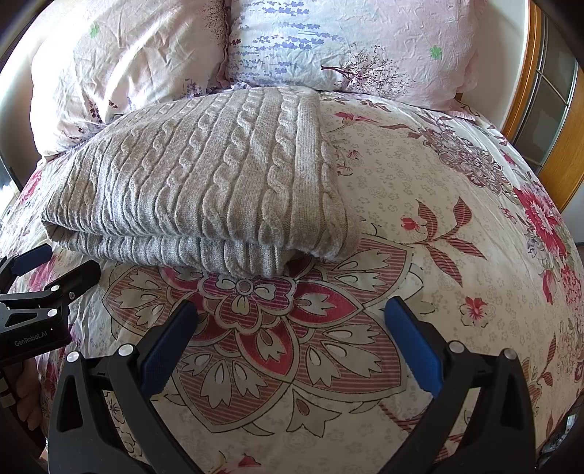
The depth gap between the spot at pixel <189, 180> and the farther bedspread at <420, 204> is 0.048 metres.
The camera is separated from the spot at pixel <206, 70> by 0.240 metres.
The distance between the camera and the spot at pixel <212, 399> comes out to 0.082 metres.
